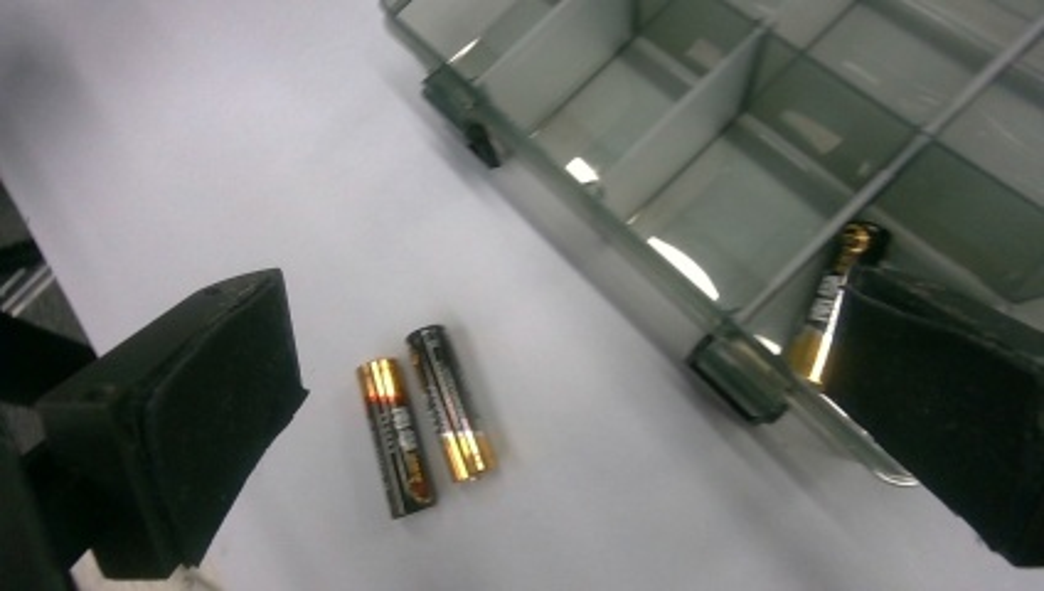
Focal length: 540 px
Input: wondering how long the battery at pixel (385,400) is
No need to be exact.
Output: It comes to about 5 cm.
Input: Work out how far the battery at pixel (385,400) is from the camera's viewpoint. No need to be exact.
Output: Roughly 17 cm.
